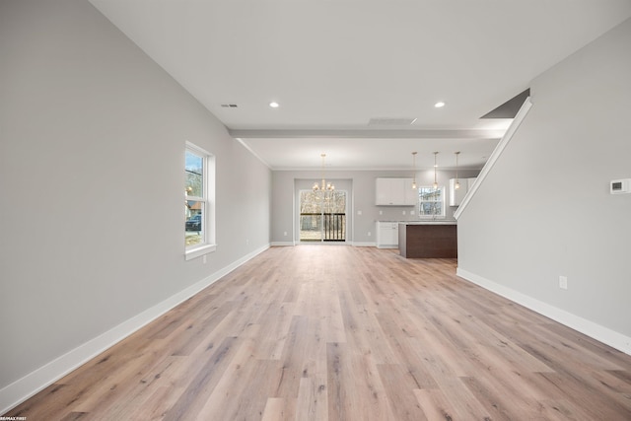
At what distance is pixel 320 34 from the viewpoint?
2.20 metres

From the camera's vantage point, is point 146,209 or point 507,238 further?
point 507,238

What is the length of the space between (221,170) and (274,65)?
2204mm

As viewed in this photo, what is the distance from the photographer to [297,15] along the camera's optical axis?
6.54 ft

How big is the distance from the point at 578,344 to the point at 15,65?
4271 mm

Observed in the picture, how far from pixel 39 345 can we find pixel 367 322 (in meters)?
2.38

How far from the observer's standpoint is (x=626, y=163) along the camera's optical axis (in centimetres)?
203

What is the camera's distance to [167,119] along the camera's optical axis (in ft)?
9.27

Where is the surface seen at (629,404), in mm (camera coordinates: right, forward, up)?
(1749, 1438, -1082)

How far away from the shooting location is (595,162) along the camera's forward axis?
2.25 meters

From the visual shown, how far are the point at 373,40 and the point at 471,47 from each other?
36.9 inches

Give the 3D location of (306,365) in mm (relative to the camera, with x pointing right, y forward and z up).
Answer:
(-66, 1808, -1083)

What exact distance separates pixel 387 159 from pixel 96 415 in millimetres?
7043

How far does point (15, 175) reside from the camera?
1.40 metres

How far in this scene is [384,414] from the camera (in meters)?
1.36

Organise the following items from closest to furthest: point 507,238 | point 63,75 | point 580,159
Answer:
point 63,75
point 580,159
point 507,238

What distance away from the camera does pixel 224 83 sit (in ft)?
9.95

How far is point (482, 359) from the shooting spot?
6.22 ft

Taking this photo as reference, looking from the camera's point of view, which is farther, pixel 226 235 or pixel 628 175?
pixel 226 235

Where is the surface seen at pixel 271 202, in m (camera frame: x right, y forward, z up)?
(-1.46, 8.59, 0.26)

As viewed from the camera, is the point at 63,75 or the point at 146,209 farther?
the point at 146,209

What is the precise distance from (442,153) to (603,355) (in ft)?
17.1

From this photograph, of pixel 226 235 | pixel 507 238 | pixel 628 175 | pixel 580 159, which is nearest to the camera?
pixel 628 175
